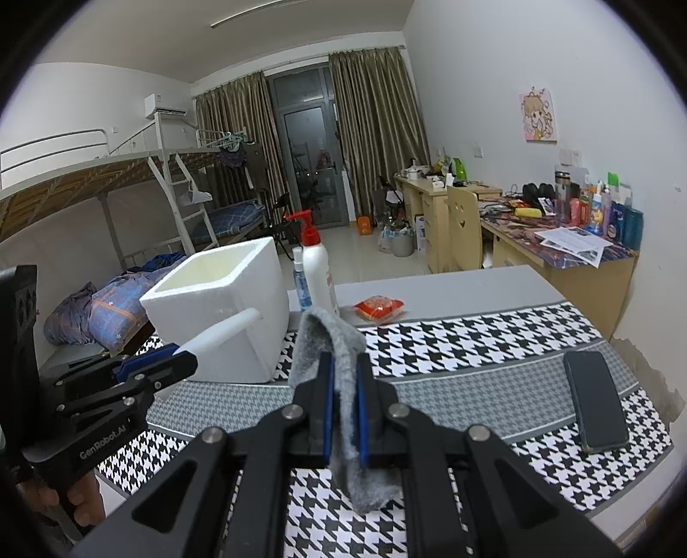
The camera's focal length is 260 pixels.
Of the spot at x=509, y=225 and the spot at x=474, y=281, the one sitting further away is the spot at x=509, y=225.
The nearer to the camera, of the spot at x=220, y=85 and the spot at x=227, y=396, is the spot at x=227, y=396.
Of the spot at x=556, y=215 and the spot at x=214, y=216, the more distant from the viewpoint is the spot at x=214, y=216.
Along the camera's viewing axis, the spot at x=364, y=307 is 46 cm out.
Measured point to point, the spot at x=227, y=396 and the spot at x=364, y=307 are 27 cm apart.
